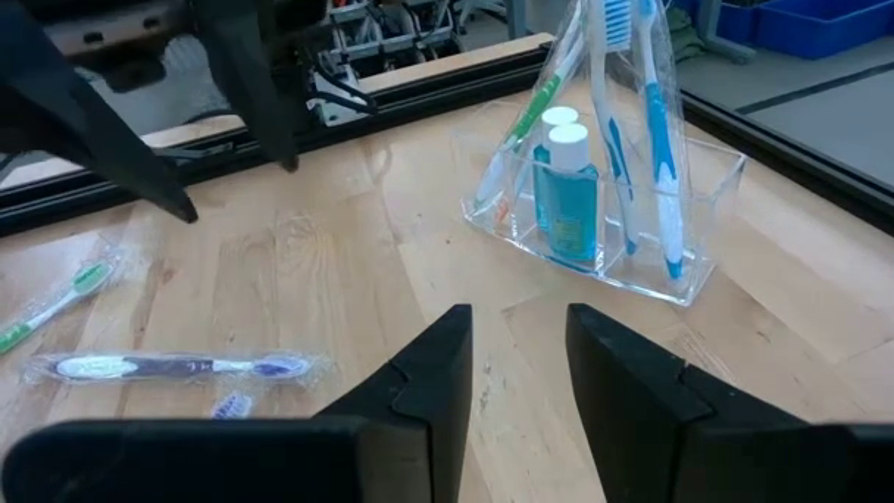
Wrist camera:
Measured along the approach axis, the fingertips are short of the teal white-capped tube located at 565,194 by 185mm.
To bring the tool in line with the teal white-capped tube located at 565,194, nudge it right.
